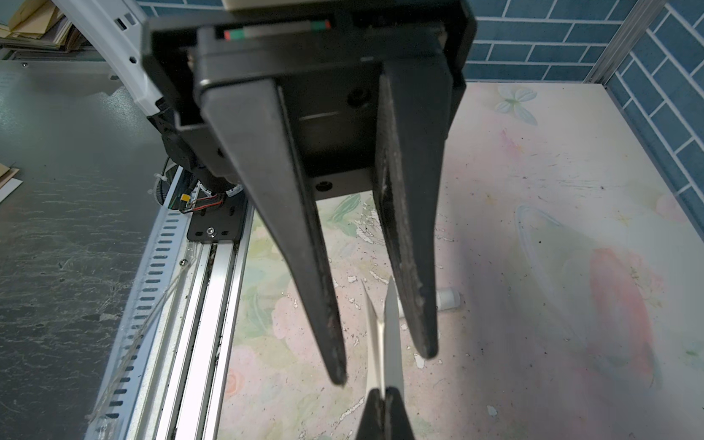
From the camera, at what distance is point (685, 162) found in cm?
46.2

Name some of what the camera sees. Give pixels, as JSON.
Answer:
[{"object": "letter", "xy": [390, 325]}, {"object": "small white cylinder", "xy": [448, 299]}]

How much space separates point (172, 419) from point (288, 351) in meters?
0.134

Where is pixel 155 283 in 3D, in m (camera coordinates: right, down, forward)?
(-0.254, 0.079, 0.396)

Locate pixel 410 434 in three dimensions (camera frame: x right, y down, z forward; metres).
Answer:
(0.015, 0.051, 0.069)

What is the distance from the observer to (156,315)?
1.228 feet

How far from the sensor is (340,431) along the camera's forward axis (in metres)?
0.300

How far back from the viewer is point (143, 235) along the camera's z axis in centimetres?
43.4

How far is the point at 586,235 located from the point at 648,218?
0.125m

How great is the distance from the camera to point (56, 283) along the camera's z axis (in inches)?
15.78

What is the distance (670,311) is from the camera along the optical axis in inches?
13.71

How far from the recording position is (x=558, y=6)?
54.3 centimetres

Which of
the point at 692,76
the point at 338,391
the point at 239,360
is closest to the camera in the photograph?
the point at 338,391

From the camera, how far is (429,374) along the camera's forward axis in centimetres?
32.3

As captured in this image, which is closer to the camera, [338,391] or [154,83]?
[154,83]

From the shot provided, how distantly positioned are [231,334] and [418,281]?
34.9cm

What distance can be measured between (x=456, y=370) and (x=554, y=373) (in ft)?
0.406

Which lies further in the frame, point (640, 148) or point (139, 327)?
point (640, 148)
